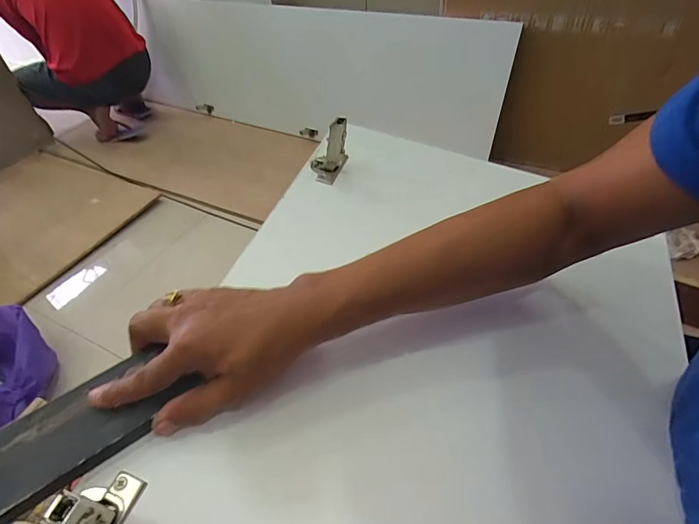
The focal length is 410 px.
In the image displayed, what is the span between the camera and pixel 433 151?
1.831 ft

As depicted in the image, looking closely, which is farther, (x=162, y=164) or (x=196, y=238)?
(x=162, y=164)

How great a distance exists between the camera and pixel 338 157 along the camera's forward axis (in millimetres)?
503

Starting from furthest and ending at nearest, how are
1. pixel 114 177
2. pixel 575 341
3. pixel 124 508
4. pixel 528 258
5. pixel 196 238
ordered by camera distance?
1. pixel 114 177
2. pixel 196 238
3. pixel 575 341
4. pixel 528 258
5. pixel 124 508

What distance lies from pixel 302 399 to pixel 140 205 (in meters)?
1.275

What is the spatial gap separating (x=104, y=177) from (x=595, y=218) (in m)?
1.684

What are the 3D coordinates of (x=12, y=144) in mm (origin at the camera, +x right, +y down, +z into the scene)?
(-1379, -481, 1642)

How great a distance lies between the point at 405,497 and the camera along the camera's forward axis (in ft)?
0.993

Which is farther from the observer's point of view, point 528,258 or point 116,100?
point 116,100

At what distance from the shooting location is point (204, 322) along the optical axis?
0.292 m

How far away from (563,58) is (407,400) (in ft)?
3.547

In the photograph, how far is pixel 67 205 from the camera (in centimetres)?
143.4

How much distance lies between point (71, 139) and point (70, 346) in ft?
3.839

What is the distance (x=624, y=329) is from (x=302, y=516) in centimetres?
34.1

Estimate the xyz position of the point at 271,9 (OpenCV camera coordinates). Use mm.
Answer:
(-282, -916, 1482)

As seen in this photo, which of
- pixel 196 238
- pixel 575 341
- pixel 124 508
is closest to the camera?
pixel 124 508

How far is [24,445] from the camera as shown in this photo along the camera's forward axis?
0.284 m

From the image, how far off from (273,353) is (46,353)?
898 mm

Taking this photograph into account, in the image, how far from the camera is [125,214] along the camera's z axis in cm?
134.8

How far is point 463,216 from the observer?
1.161 feet

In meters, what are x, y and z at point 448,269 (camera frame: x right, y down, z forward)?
(0.079, 0.006, 0.332)

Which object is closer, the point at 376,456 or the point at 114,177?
the point at 376,456

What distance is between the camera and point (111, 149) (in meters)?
1.669
